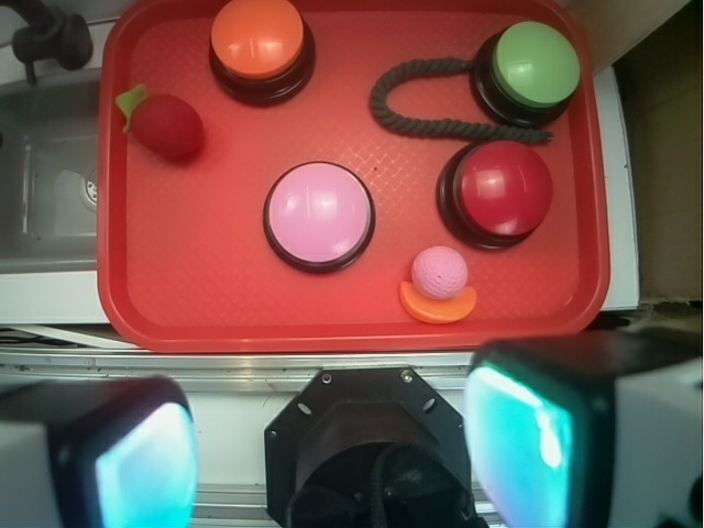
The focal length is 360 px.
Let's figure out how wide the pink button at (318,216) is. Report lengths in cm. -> 7.7 cm, roughly.
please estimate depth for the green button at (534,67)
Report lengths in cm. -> The camera is 26.3 cm from the green button at (534,67).
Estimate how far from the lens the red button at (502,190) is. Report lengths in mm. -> It's about 254 mm away.
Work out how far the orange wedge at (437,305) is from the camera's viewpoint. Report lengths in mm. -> It's 272 mm away.
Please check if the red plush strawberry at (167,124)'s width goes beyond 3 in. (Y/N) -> N
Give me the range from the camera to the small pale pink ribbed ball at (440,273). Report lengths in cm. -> Roughly 25.3 cm from the viewpoint.
